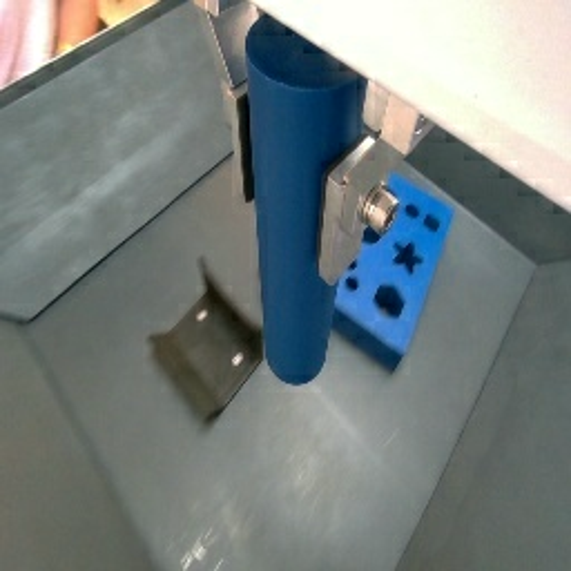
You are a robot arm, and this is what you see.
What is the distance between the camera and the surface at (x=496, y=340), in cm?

52.1

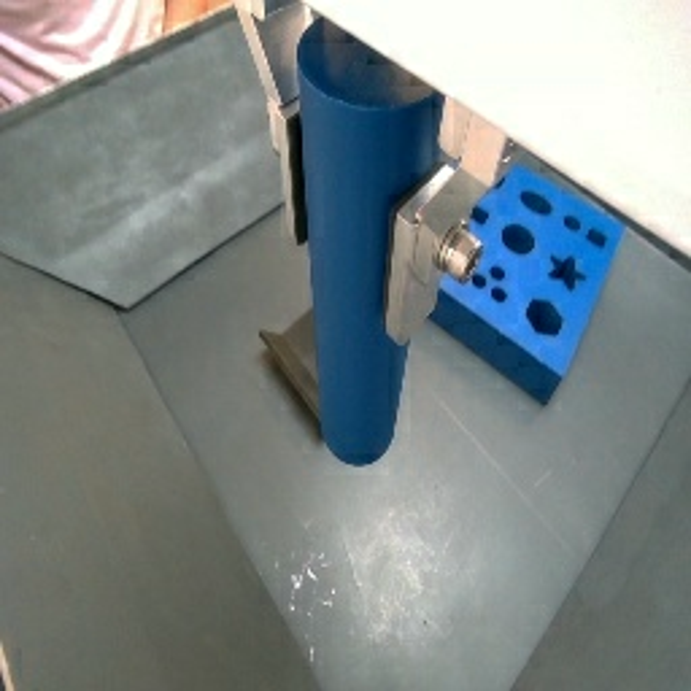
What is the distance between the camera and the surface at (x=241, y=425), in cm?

48.1

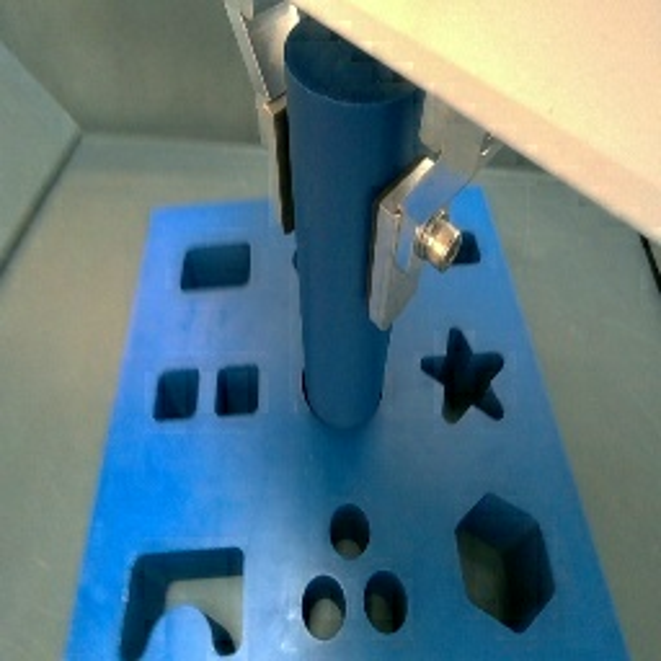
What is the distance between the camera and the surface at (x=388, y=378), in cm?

21.4

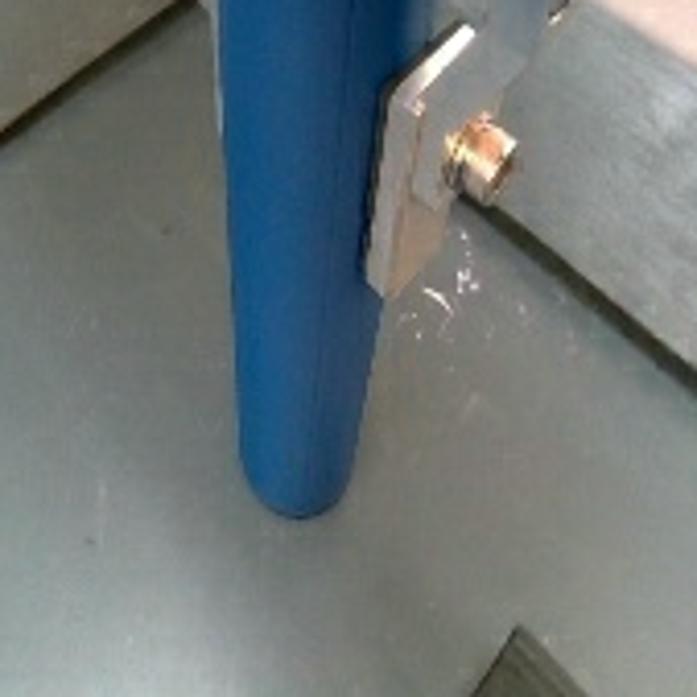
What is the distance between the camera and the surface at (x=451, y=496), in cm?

22.8

